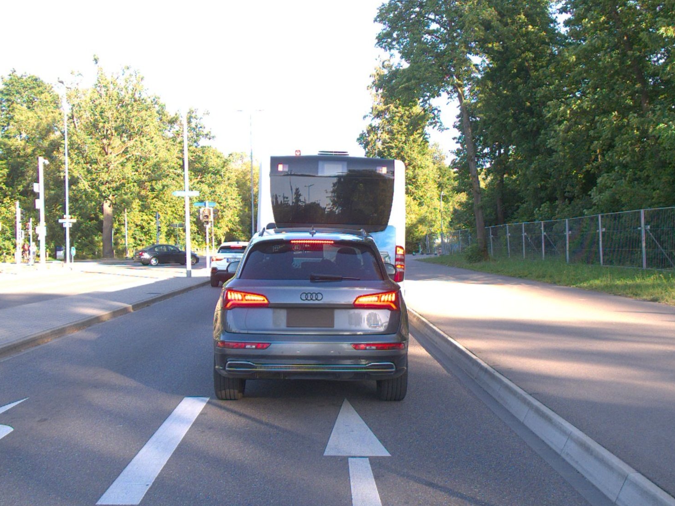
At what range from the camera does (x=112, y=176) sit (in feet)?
219

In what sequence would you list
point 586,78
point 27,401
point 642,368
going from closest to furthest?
point 27,401
point 642,368
point 586,78

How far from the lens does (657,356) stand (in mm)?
8467

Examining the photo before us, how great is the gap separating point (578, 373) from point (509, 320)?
503 centimetres

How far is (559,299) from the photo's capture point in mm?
16112

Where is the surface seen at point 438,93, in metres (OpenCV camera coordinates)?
(5.48, -8.25, 40.09)

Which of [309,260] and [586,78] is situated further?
[586,78]

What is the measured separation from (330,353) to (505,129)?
37666 millimetres

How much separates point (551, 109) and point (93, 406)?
3185 cm

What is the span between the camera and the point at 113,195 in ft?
217

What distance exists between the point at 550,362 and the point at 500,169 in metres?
39.0

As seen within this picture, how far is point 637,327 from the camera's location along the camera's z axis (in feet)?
36.1

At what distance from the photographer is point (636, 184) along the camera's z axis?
2659 centimetres

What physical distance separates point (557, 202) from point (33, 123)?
6064 cm

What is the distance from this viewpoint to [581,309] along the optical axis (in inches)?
546

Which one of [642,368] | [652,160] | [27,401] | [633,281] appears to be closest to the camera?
[27,401]

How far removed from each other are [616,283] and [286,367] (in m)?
14.1

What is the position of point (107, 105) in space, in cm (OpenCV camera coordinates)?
(-1969, -1201, 6305)

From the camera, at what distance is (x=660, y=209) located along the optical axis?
989 inches

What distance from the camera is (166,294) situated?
66.1 ft

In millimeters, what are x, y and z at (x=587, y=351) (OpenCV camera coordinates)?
(3012, 1130, 8961)

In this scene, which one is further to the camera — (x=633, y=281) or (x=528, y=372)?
(x=633, y=281)

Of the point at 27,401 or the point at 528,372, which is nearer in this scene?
the point at 27,401
